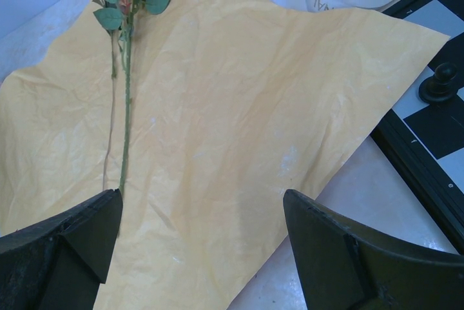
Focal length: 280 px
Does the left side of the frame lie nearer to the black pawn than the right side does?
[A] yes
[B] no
B
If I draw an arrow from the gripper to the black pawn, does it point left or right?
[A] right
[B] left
A
